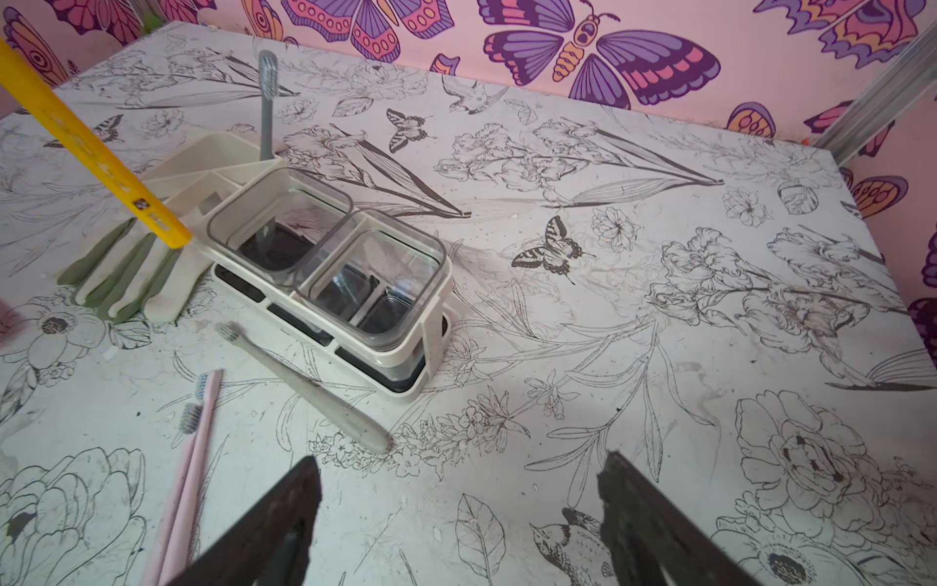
> Hand frame: the yellow plastic toothbrush located at [76, 135]'s up/down offset from the tool axis?
In the wrist view, the vertical jog that puts the tool tip in line with the yellow plastic toothbrush located at [76, 135] is 0.078 m up.
> Forward distance along the gripper's pointing direction, fingertips to the yellow plastic toothbrush located at [76, 135]?
Counting only the direction the gripper points, the yellow plastic toothbrush located at [76, 135] is ahead of the jaw tips by 0.107 m.
> To center the gripper on the yellow plastic toothbrush located at [76, 135], go left or right?
The yellow plastic toothbrush located at [76, 135] is positioned to the gripper's left.
